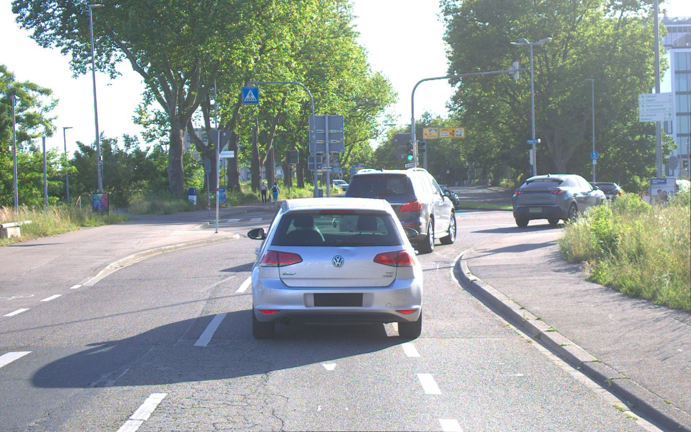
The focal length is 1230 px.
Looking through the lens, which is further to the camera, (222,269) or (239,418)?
(222,269)

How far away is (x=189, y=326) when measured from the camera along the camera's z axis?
550 inches

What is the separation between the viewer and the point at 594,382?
10221 mm

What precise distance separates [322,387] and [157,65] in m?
67.8

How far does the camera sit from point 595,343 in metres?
12.0

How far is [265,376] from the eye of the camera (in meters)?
10.3

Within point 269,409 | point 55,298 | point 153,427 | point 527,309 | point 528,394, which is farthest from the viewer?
point 55,298

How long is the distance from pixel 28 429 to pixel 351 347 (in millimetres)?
4563

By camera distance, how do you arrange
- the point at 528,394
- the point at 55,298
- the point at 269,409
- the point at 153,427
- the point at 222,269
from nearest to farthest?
the point at 153,427
the point at 269,409
the point at 528,394
the point at 55,298
the point at 222,269

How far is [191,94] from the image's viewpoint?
73226 millimetres

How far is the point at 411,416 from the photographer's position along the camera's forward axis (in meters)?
8.44

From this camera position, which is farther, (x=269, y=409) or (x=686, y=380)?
(x=686, y=380)

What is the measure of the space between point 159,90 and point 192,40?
4028 mm

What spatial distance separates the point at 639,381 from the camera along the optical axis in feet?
32.1

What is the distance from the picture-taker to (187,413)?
854 cm

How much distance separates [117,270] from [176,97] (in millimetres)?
50042

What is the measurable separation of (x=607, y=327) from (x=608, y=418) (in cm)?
460

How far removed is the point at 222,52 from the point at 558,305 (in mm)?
51743

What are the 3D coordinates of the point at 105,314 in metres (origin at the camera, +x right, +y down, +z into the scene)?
(-3.07, 1.32, 15.97)

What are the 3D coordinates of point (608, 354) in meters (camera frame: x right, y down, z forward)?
(2.44, 1.30, 11.34)

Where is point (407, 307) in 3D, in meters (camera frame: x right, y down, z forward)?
(0.62, 0.91, 11.84)

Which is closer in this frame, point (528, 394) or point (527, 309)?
point (528, 394)

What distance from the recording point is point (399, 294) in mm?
11751
